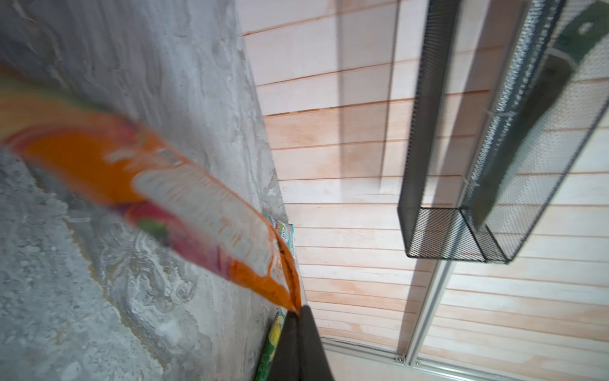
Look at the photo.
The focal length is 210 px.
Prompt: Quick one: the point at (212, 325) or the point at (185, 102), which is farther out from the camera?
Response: The point at (212, 325)

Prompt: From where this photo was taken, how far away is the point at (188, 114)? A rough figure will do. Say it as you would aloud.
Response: Twenty-four centimetres

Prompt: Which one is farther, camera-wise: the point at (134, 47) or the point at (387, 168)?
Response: The point at (387, 168)

